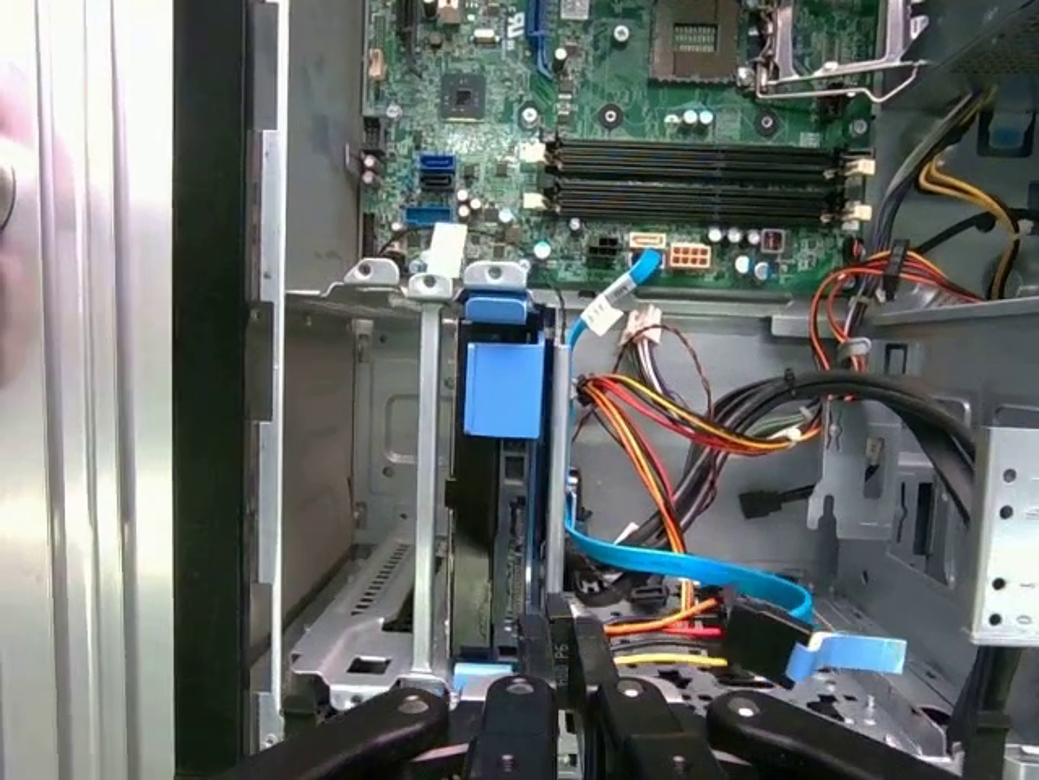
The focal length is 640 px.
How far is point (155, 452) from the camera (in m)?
0.346
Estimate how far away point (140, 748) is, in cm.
36.0
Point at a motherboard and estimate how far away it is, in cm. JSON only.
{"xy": [590, 130], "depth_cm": 30.9}
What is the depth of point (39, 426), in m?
0.346
